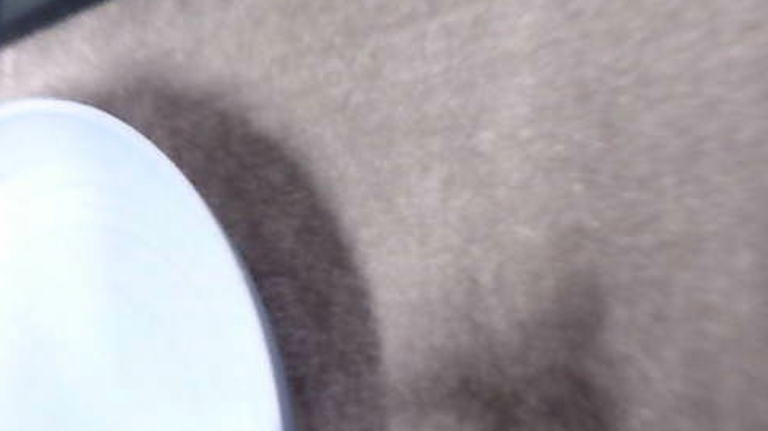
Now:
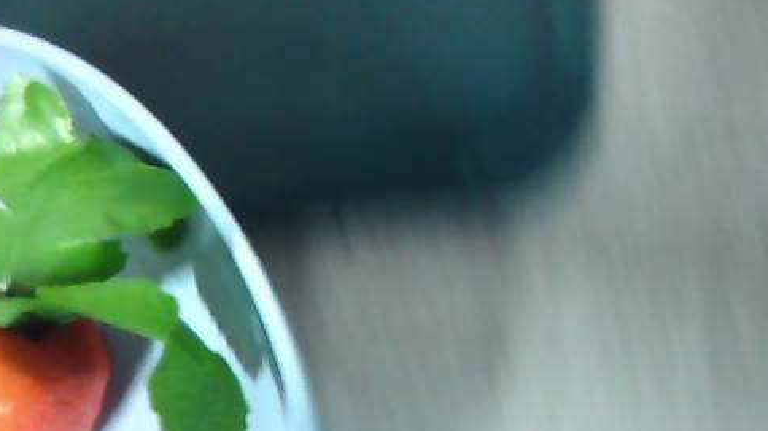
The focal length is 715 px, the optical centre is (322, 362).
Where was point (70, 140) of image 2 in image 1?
out of view
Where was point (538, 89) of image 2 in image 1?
out of view
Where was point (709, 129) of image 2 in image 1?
out of view
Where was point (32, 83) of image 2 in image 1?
out of view
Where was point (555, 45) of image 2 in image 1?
out of view
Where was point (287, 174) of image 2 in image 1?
out of view
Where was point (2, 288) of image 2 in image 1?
out of view
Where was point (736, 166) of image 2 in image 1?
out of view
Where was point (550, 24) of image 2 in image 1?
out of view
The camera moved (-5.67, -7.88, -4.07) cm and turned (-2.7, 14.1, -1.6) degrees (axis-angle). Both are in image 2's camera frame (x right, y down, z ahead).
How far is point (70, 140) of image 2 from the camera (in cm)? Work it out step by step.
In image 1: out of view, so can't triangulate
Depth by eye ≈ 15.0 cm
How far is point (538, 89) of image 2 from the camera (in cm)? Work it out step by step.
In image 1: out of view, so can't triangulate
Depth by eye ≈ 17.8 cm
